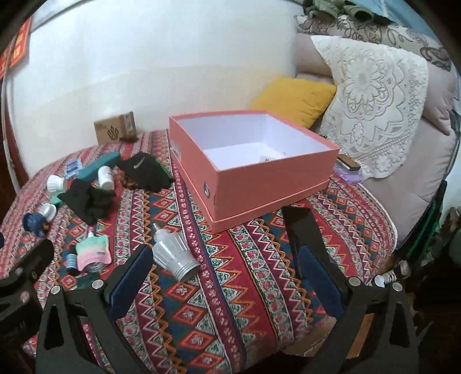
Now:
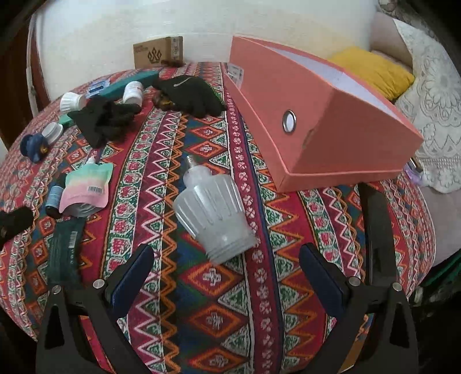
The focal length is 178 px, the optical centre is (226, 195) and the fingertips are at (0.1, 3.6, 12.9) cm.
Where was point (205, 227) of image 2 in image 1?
[169, 261]
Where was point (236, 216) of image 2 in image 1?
[184, 253]
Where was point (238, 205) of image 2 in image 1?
[184, 247]
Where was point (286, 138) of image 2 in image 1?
[207, 200]
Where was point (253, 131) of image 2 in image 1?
[193, 195]
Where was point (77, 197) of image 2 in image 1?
[90, 259]
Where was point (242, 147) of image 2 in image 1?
[187, 209]
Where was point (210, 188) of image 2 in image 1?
[167, 241]
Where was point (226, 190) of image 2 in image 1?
[176, 241]
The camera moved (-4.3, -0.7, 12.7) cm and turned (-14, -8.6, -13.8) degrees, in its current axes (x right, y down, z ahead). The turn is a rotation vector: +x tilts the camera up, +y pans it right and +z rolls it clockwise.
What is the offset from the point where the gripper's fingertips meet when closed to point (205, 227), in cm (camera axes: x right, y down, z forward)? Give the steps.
Match in image 1: (169, 261)
Lens distortion: too large to triangulate
Depth ≈ 13.4 cm
Right of the camera = (x - centre x) × depth / focal length = (205 - 226) × 13.4 / 178 = -1.6 cm
Down from the camera = (y - centre y) × depth / focal length = (227 - 195) × 13.4 / 178 = 2.4 cm
Offset = (right, down, depth) - fingertips = (-1.6, 2.4, 13.4) - (0.1, 3.6, 12.9) = (-1.7, -1.2, 0.5) cm
Between the fingers? maybe
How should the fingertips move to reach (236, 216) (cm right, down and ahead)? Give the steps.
Match in image 1: (184, 253)
Lens distortion: too large to triangulate
Depth ≈ 14.0 cm
Right of the camera = (x - centre x) × depth / focal length = (236 - 226) × 14.0 / 178 = 0.8 cm
Down from the camera = (y - centre y) × depth / focal length = (216 - 195) × 14.0 / 178 = 1.7 cm
Offset = (right, down, depth) - fingertips = (0.8, 1.7, 14.0) - (0.1, 3.6, 12.9) = (0.7, -1.9, 1.1) cm
Between the fingers? no
